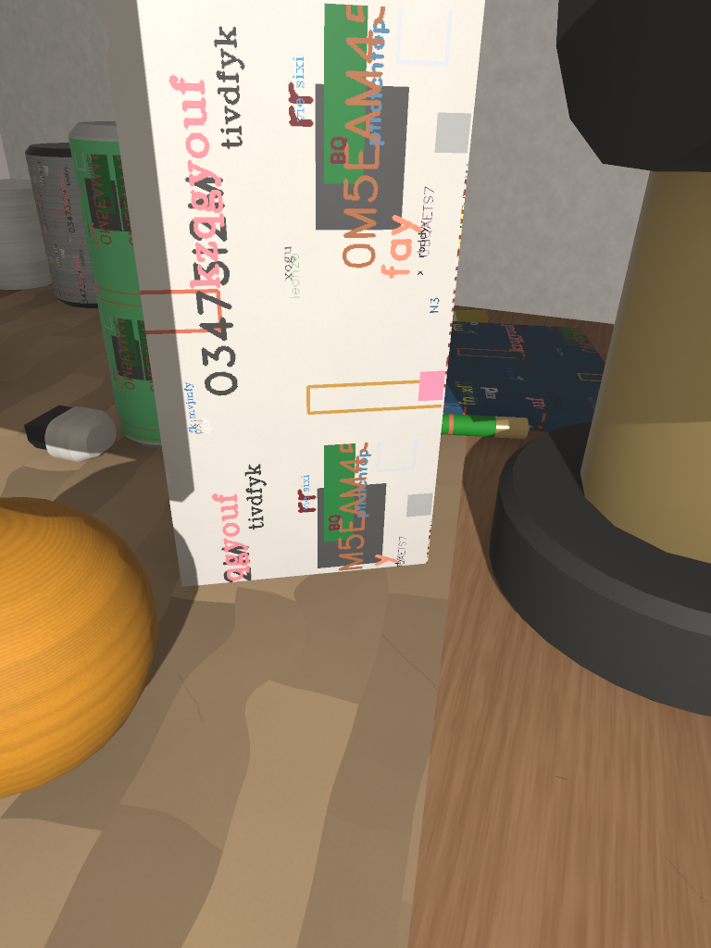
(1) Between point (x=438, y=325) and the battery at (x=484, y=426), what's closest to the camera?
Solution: point (x=438, y=325)
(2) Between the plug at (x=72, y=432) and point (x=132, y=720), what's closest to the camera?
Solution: point (x=132, y=720)
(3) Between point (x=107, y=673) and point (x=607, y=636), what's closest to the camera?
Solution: point (x=107, y=673)
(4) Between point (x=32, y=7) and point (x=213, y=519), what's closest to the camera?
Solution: point (x=213, y=519)
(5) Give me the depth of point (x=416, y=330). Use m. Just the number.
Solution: 0.187
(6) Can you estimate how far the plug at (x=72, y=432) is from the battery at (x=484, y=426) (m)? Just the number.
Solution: 0.190
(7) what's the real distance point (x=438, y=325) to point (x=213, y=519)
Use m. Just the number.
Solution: 0.093
